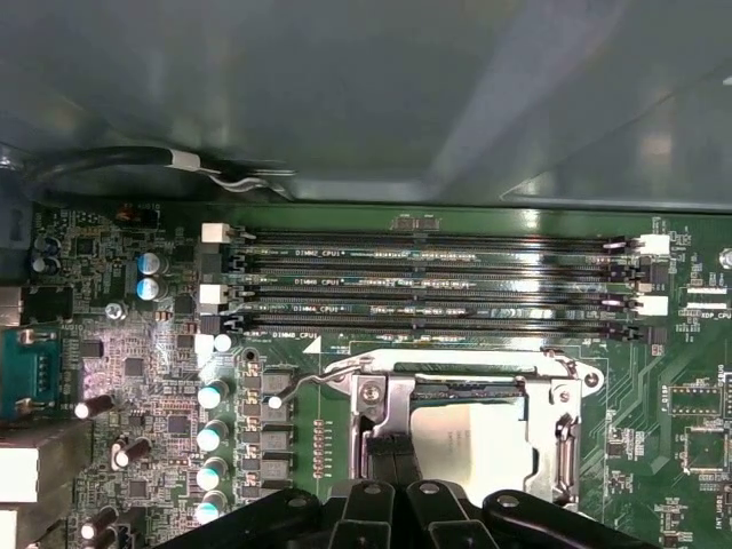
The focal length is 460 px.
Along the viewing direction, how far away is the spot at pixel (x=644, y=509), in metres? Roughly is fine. About 0.17 metres
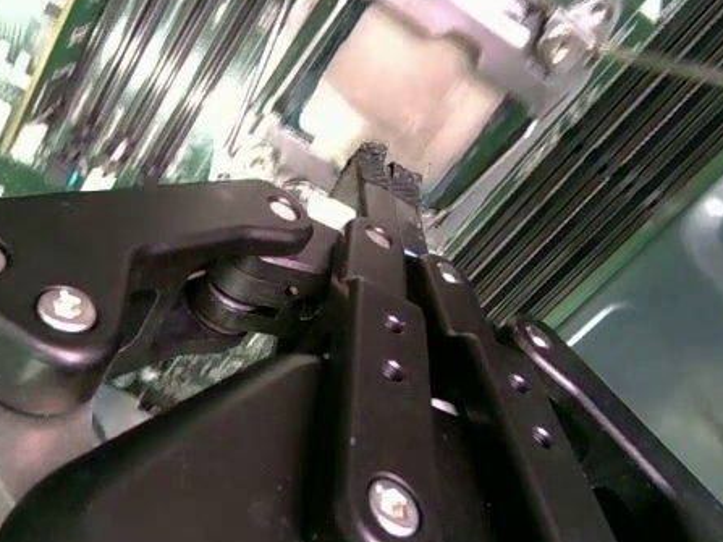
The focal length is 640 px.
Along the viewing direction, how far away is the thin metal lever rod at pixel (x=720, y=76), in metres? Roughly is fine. About 0.17 metres
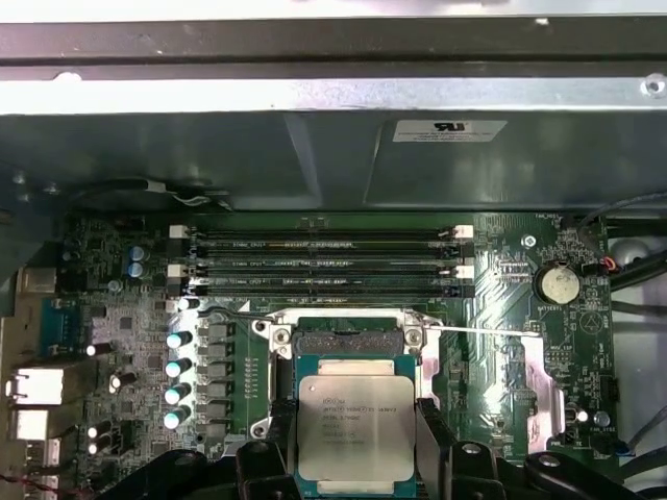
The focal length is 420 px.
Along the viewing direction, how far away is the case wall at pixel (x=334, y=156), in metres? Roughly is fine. About 0.14 metres
